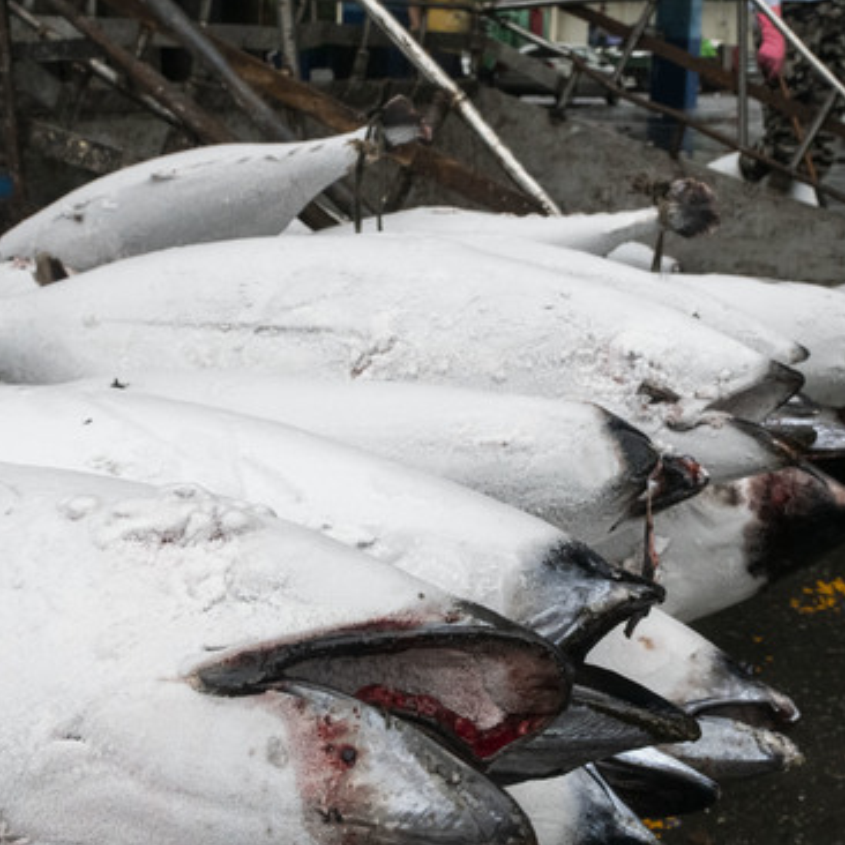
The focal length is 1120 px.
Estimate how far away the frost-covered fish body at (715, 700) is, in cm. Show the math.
Edges: (607, 634), (793, 766)
Actual span ≈ 25.2 cm
Apparent span = √((793 − 607)² + (766 − 634)²) = 228 px
Depth = focal length × actual span ÷ apparent span = 1120 × 25.2 ÷ 228 = 123.8 cm
